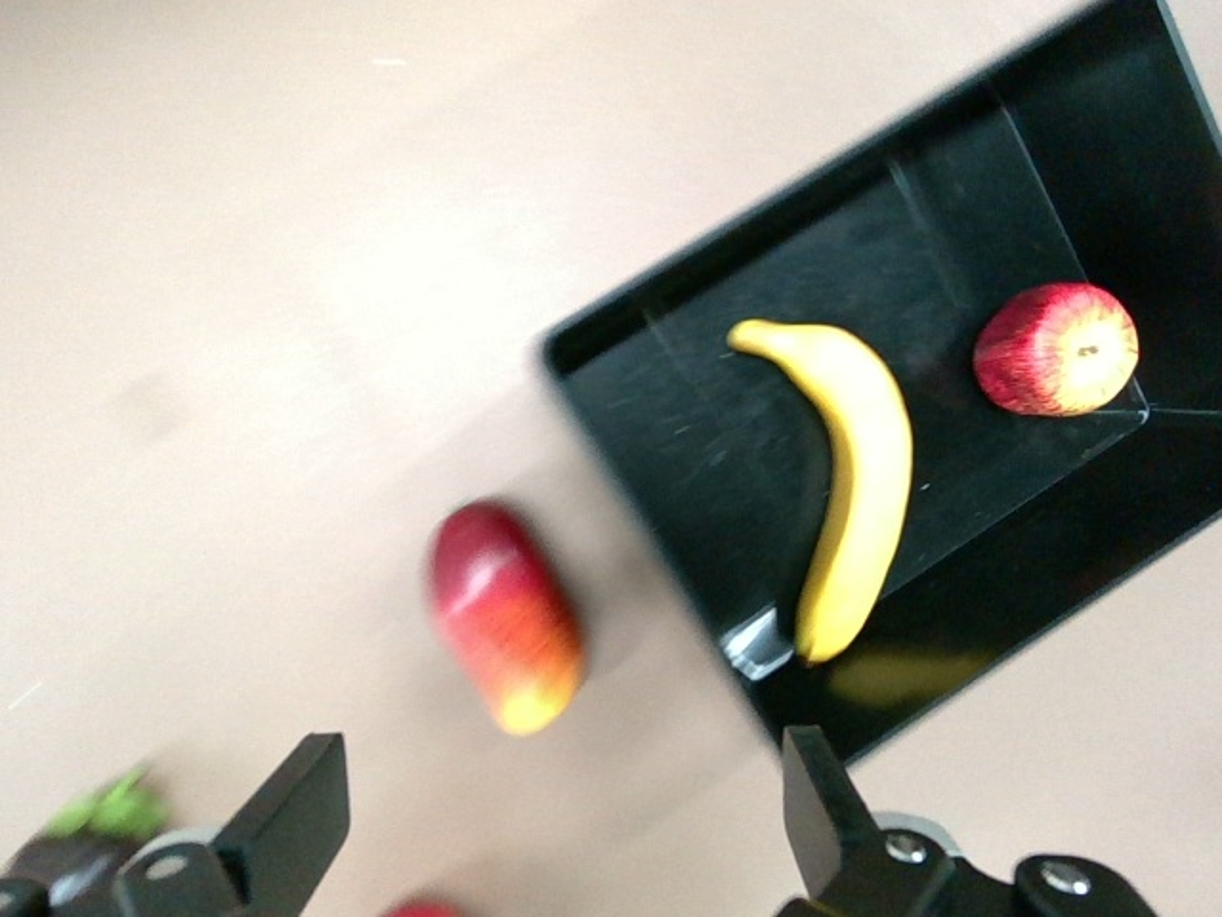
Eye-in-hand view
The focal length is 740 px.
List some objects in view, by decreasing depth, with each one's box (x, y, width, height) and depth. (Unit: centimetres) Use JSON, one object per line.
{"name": "yellow banana", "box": [727, 319, 186, 344], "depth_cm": 39.2}
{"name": "black plastic tray", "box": [546, 0, 676, 757], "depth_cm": 39.0}
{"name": "red apple", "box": [974, 283, 164, 133], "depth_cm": 37.6}
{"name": "red fruit", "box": [432, 501, 152, 235], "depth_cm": 35.5}
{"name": "purple eggplant", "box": [4, 768, 164, 139], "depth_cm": 34.9}

